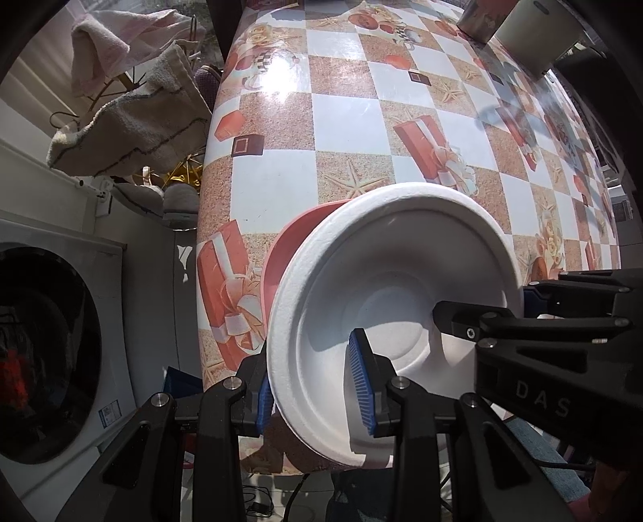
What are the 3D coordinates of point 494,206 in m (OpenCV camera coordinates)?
(0.169, -0.064, 0.182)

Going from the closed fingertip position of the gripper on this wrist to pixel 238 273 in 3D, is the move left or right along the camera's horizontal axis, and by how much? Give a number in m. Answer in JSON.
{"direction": "left", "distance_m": 0.051}

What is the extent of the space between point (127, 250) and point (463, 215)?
916mm

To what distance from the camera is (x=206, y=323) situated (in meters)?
0.17

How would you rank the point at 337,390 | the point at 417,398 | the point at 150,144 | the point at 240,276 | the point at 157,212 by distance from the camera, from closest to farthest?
1. the point at 417,398
2. the point at 337,390
3. the point at 240,276
4. the point at 150,144
5. the point at 157,212

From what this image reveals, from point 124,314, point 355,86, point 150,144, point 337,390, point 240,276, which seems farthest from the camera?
point 124,314

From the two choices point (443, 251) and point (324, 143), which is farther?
point (324, 143)

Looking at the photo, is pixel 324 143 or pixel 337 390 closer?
pixel 337 390

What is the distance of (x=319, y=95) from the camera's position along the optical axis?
17.6 cm

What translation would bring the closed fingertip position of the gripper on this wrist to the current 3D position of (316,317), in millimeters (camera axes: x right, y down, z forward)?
(1, -14, -16)

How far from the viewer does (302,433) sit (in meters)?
0.08

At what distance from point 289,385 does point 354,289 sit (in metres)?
0.07

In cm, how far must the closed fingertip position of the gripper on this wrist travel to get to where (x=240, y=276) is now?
6.7

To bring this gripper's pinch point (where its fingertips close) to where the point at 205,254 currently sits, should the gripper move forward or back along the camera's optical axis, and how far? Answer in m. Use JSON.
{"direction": "forward", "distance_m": 0.037}

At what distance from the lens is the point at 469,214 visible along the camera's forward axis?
94mm

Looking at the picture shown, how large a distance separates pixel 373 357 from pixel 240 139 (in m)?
0.18

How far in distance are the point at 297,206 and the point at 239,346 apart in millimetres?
104

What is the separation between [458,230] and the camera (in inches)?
4.11

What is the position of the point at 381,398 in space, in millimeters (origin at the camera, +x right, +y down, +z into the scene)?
(21, 41, 72)

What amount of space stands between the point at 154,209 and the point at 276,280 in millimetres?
570

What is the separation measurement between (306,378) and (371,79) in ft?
0.84

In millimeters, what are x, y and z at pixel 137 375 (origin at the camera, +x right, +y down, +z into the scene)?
(-619, 352, 641)

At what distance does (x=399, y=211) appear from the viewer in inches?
3.88

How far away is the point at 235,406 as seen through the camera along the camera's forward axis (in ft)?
0.23

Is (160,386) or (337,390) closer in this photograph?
(337,390)

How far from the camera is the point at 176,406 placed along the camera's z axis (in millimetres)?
67

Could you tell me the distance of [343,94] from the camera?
0.18 m
